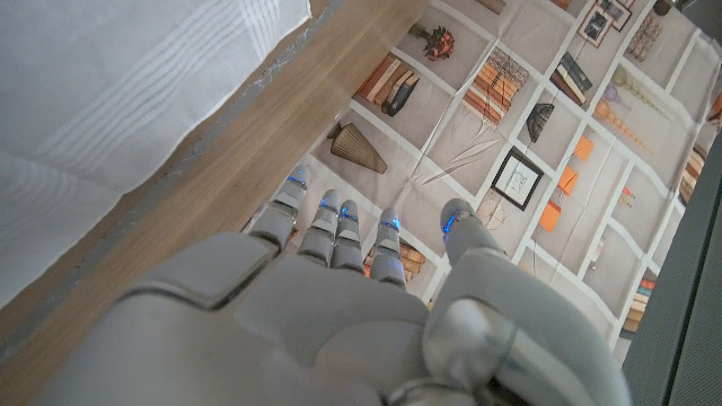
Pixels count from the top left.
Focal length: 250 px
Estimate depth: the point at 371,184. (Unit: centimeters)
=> 49.9 centimeters or so.
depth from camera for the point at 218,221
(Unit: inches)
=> 12.8 inches.
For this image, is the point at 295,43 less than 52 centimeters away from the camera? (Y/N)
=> Y
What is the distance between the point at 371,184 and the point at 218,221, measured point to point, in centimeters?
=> roughly 27.9 centimeters
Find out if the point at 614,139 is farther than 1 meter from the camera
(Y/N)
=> N
